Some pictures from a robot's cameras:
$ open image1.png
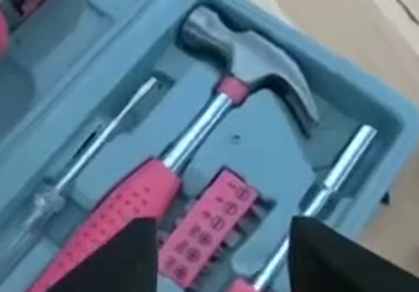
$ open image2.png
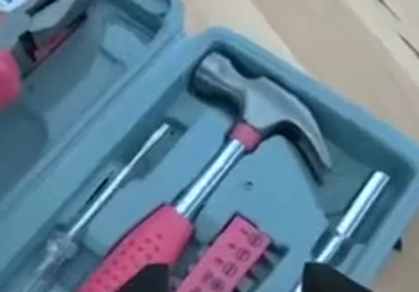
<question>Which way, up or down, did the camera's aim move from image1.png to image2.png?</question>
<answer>Up</answer>
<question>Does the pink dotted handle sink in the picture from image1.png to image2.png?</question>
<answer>Yes</answer>
